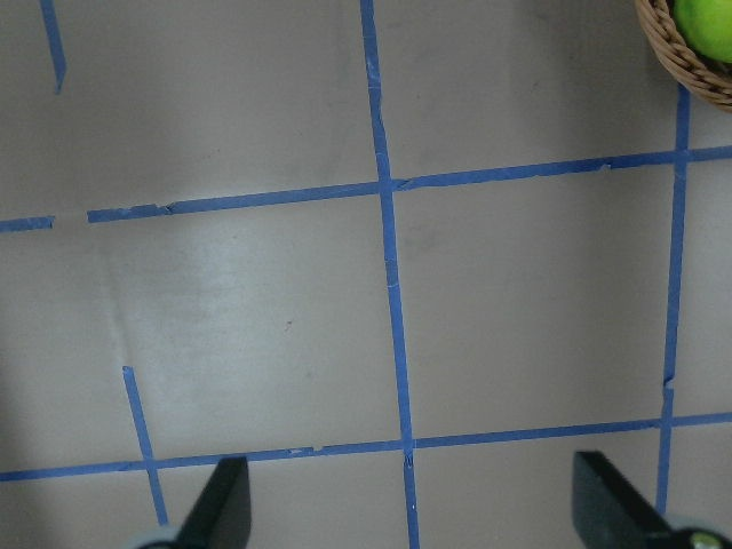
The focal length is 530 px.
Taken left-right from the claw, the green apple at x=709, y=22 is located 0.202 m right.
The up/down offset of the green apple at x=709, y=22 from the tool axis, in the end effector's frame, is 0.196 m up.
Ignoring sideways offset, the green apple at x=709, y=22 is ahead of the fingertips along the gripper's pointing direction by 0.195 m.
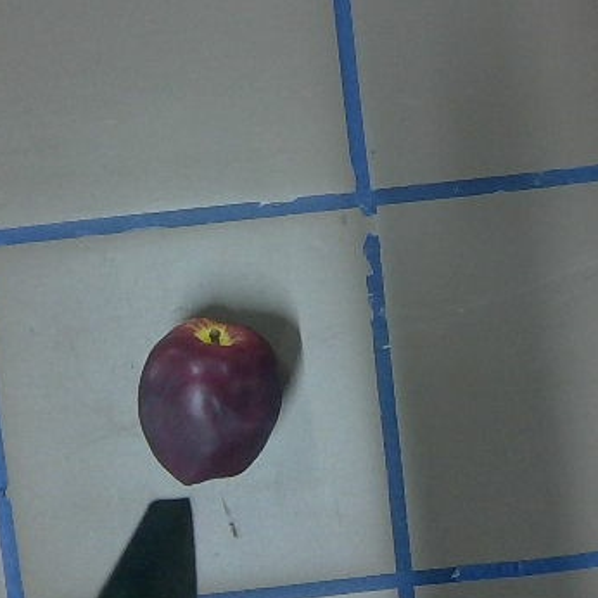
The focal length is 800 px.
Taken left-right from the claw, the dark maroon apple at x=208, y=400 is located 0.099 m left.
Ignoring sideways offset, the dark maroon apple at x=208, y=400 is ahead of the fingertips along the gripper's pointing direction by 0.252 m.
